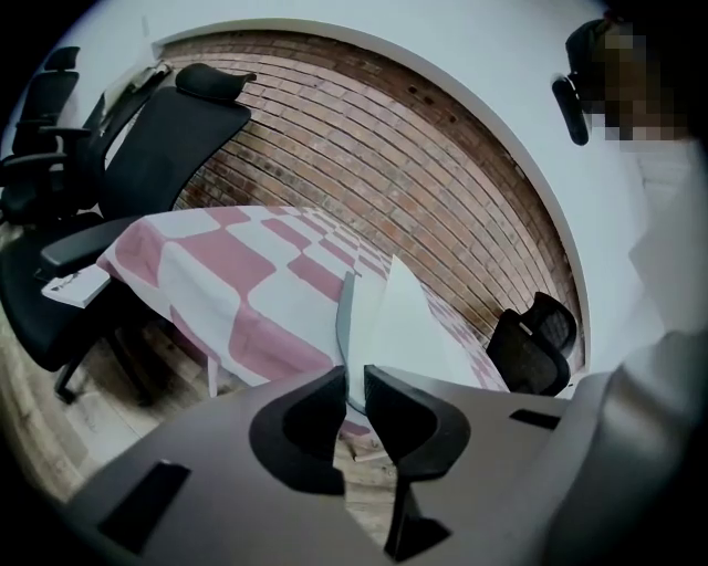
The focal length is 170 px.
spatial distance the brick wall seen at (365, 156) to the spot at (293, 197):
325 millimetres.
spatial distance the spot at (316, 163) to the spot at (306, 349):
689 millimetres.
spatial distance the spot at (304, 345) to the spot at (438, 156):
750 millimetres.
